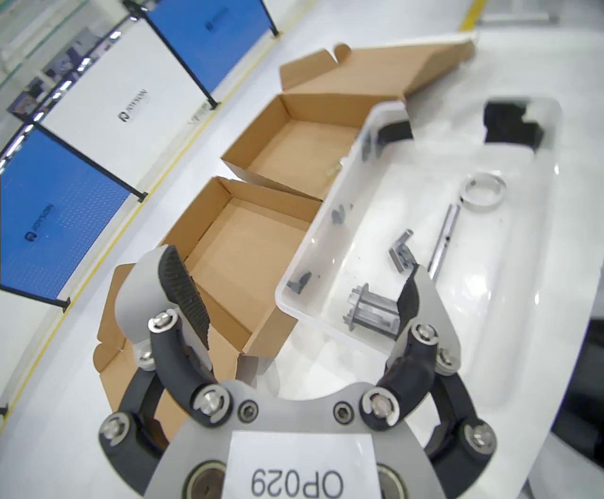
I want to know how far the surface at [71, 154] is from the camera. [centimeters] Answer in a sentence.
The surface at [71, 154] is at a depth of 193.7 cm.
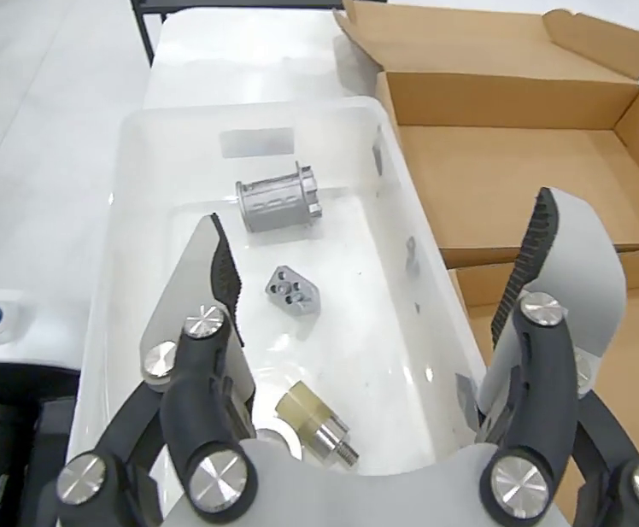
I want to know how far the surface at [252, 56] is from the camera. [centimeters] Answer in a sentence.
The surface at [252, 56] is at a depth of 50.6 cm.
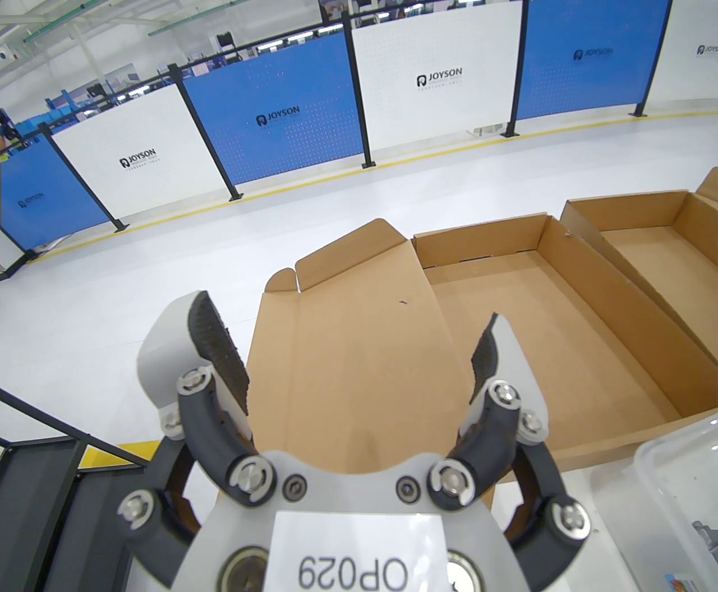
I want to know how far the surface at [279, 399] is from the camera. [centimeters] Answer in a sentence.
The surface at [279, 399] is at a depth of 30.6 cm.
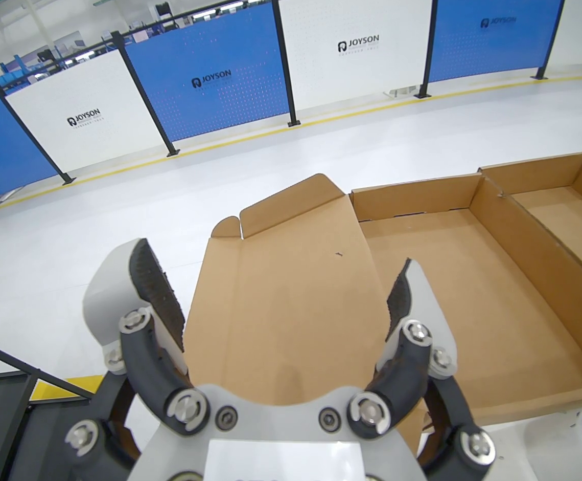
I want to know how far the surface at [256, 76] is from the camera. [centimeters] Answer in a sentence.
The surface at [256, 76] is at a depth of 236.3 cm.
